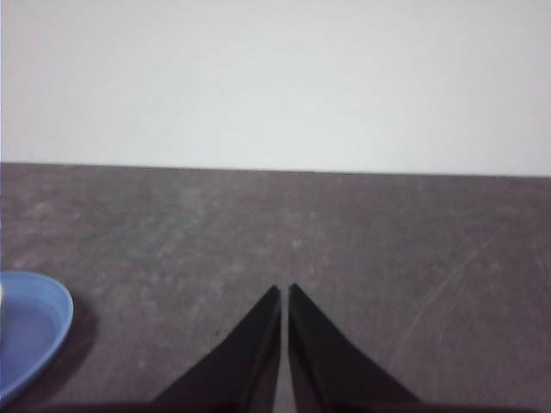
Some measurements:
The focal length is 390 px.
[request] How far does the spot at column 83, row 161 lie from the point of view of this shot? Answer in a sentence.
[reply] From the viewpoint of this photo, the spot at column 83, row 161 is 77.3 centimeters away.
[request] Estimate the distance between the camera and the plate at column 30, row 330. Answer in a sentence.
[reply] Measured from the camera, the plate at column 30, row 330 is 34.3 centimeters away.
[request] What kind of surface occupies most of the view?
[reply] Most of the view is occupied by a dark, flat surface with a mottled appearance.
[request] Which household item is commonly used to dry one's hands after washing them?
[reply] A towel.
[request] How far is the spot at column 286, row 24 from me, looking through this camera? Answer in a sentence.
[reply] Relative to the camera, the spot at column 286, row 24 sits at a depth of 64.6 centimeters.
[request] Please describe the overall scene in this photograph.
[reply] The photograph shows a dark, speckled surface with a plain, pale area beyond its far edge. Part of a round blue object is visible at the left edge. Dark, pointed shapes that appear to belong to the gripper extend upward from the bottom of the image.
[request] What is the distance between the camera and the spot at column 10, row 373? Answer in a sentence.
[reply] The camera is separated from the spot at column 10, row 373 by 29.9 centimeters.
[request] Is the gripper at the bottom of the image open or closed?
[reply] It appears closed.
